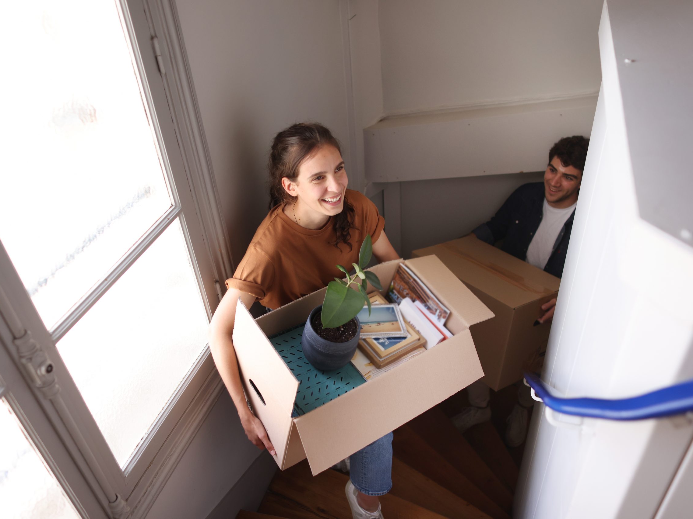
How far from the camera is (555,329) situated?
1.17 m

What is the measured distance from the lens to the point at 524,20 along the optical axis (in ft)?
6.64

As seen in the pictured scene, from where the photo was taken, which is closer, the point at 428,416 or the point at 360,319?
the point at 360,319

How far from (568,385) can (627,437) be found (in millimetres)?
344

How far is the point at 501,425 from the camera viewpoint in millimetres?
2239

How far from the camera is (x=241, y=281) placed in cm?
126

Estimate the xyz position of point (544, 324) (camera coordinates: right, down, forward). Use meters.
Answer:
(0.81, 0.27, 1.73)

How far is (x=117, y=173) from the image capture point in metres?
1.02

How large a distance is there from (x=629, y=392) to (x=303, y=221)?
1080mm

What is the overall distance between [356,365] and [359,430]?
0.24m

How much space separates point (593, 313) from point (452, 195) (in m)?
1.97

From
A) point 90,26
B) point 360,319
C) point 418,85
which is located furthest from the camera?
point 418,85

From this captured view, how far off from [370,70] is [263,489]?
80.6 inches

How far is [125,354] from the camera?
109cm

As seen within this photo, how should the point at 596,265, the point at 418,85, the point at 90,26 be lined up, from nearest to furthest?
1. the point at 596,265
2. the point at 90,26
3. the point at 418,85

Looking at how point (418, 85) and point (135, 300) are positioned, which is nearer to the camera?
point (135, 300)

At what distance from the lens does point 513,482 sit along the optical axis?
1.98m

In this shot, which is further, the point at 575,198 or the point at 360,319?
the point at 575,198

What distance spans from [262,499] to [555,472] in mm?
1302

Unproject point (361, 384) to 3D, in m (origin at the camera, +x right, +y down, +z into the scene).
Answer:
(0.04, 0.32, 1.11)

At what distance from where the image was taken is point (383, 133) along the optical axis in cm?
229

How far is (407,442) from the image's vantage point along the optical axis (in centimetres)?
198

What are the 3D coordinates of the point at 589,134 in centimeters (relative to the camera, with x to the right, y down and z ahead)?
(119, -61, 206)
